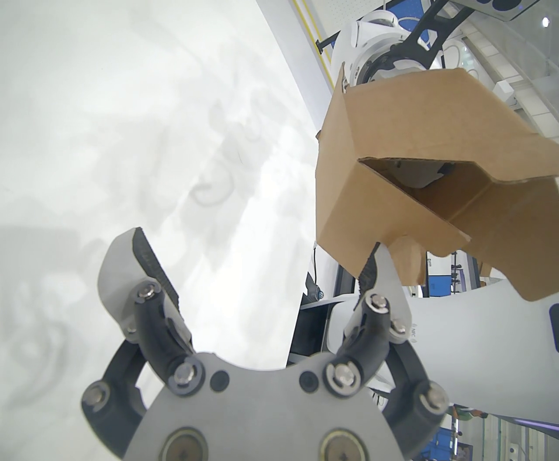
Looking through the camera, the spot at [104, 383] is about 6.2 centimetres away.
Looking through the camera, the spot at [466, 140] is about 8.8 centimetres away.
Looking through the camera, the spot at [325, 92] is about 235.1 centimetres away.
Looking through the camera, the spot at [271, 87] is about 43.9 centimetres away.
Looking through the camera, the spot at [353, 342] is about 7.3 centimetres away.
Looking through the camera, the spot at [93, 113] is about 18.5 centimetres away.
